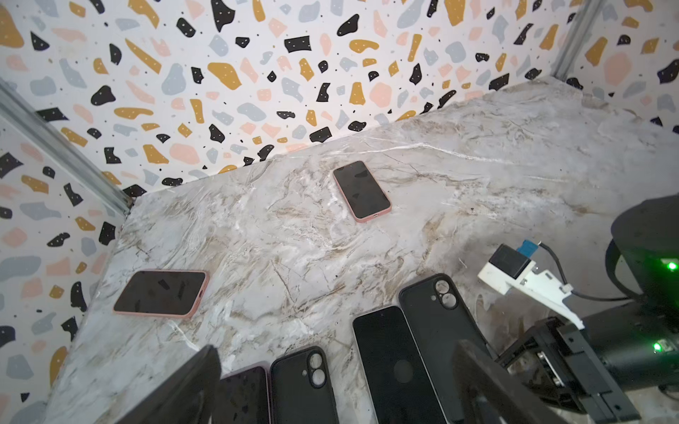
Relative to the end effector, the pink phone case near (x=196, y=302) falls on the left.
The black phone case near (x=302, y=404) is positioned to the gripper's left.
Looking down the gripper's axis, the fingertips are behind the black phone case near (x=302, y=404) by 0.100 metres.
Along the tool axis, the pink phone case near (x=196, y=302) sits beyond the tool tip by 0.233 metres.
